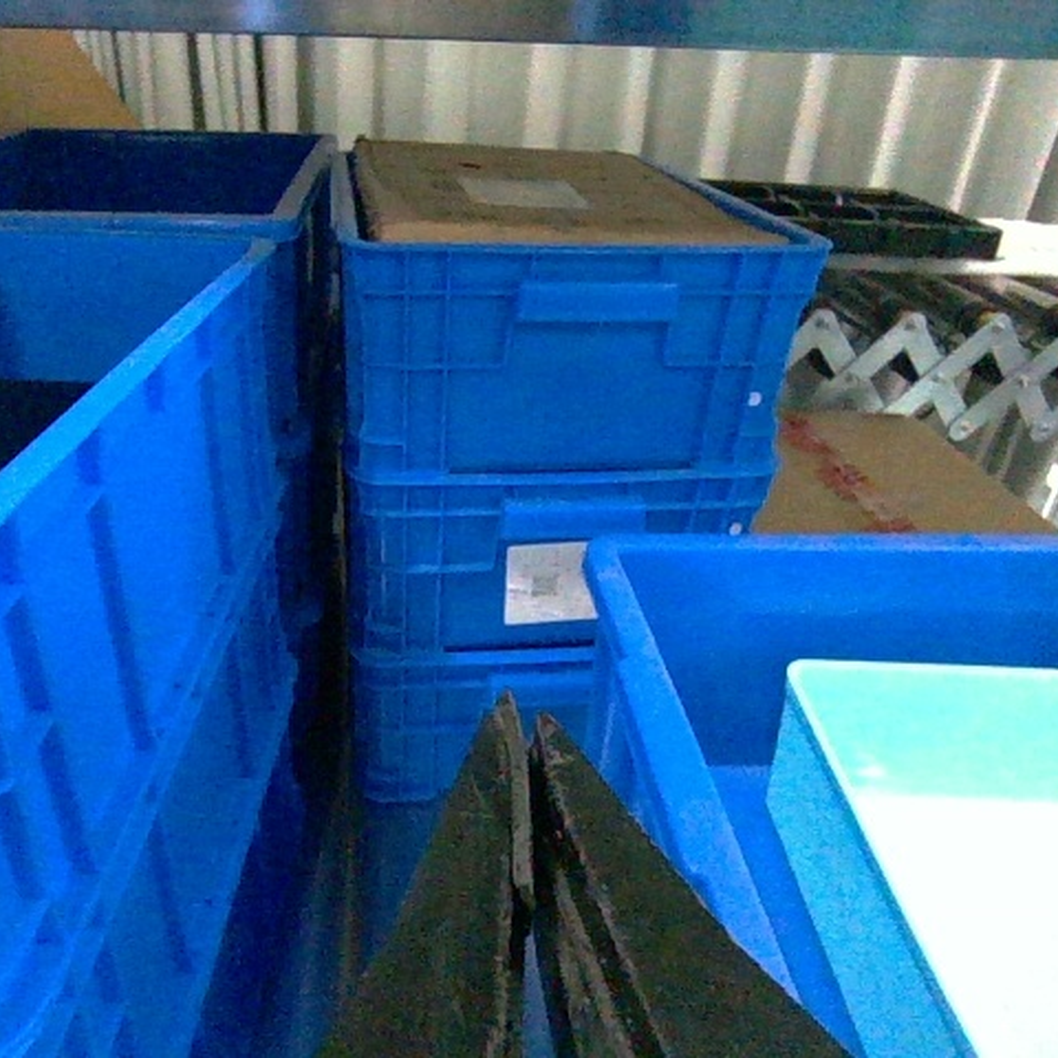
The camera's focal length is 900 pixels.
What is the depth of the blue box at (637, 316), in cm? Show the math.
Actual size ≈ 30.1 cm
Opposite edges: (344, 316), (799, 316)
Size in pixels = 799 - 344 = 455 px
Depth = focal length · actual size / size in pixels = 900 · 30.1 / 455 = 59.5 cm
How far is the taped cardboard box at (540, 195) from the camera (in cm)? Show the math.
Actual size ≈ 28.8 cm
Opposite edges: (359, 190), (713, 200)
Size in pixels = √((713 - 359)² + (200 - 190)²) = 354 px
Depth = focal length · actual size / size in pixels = 900 · 28.8 / 354 = 73.2 cm
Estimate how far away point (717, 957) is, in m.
0.065
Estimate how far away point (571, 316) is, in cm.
56.2
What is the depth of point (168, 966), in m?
0.420
